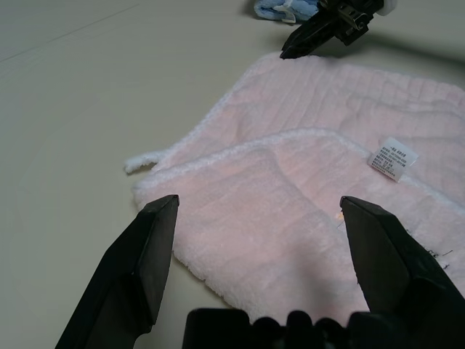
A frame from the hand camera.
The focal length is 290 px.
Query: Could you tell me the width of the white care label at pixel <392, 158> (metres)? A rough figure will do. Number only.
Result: 0.03
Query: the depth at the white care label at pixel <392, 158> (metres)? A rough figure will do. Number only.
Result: 0.23
